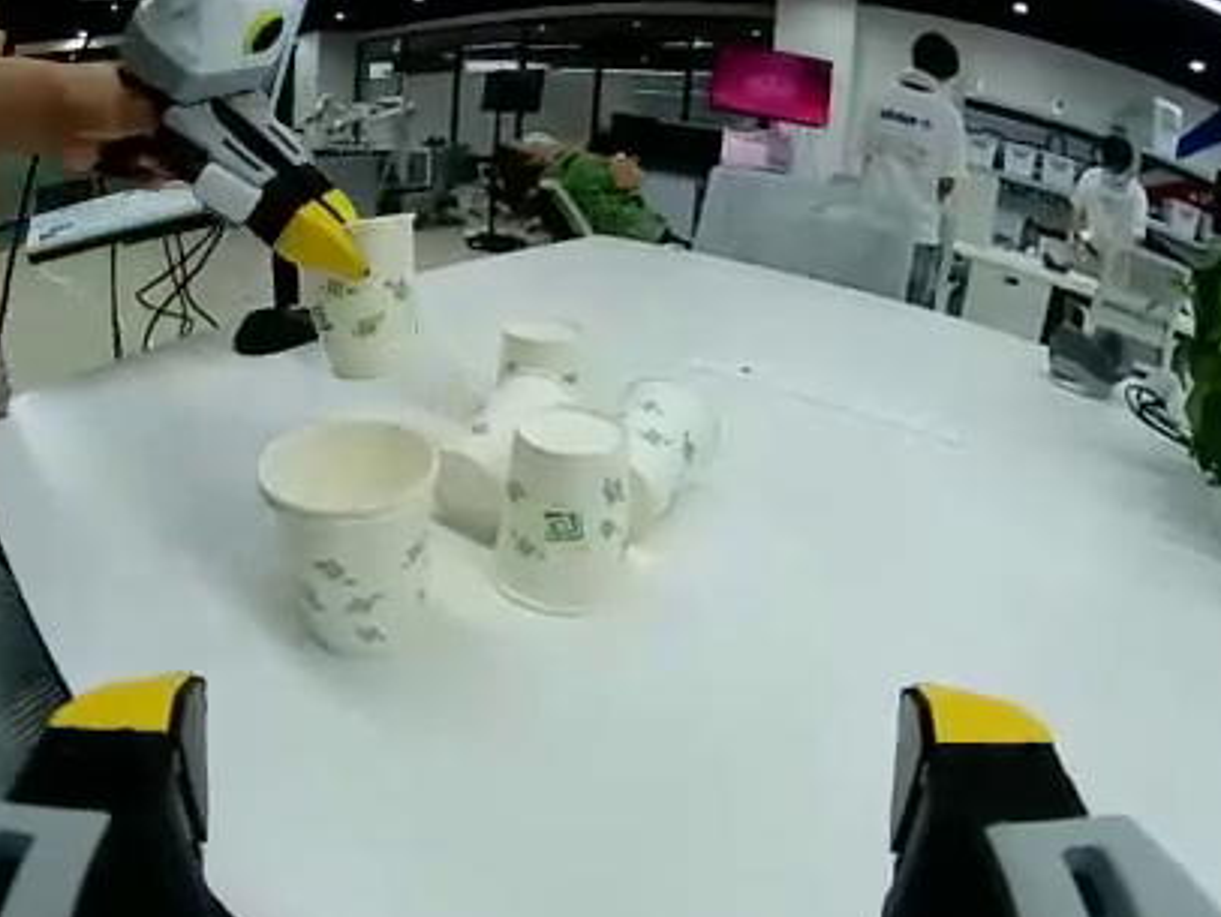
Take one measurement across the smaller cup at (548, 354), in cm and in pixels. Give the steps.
Actual size ≈ 5.4 cm
Endpoints: (500, 354), (581, 354)
Size in pixels = 581 − 500 = 81 px
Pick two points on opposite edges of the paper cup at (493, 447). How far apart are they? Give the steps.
Actual size ≈ 10.4 cm
Endpoints: (451, 526), (535, 373)
Size in pixels = √((535 − 451)² + (526 − 373)²) = 175 px
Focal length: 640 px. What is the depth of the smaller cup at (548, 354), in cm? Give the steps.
Distance = focal length × actual size / size in pixels = 640 × 5.4 / 81 = 42.7 cm
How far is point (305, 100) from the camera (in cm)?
488.0
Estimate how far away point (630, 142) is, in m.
4.614
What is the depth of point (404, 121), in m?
4.973
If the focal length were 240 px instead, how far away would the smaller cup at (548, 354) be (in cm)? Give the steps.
Distance = focal length × actual size / size in pixels = 240 × 5.4 / 81 = 16.0 cm
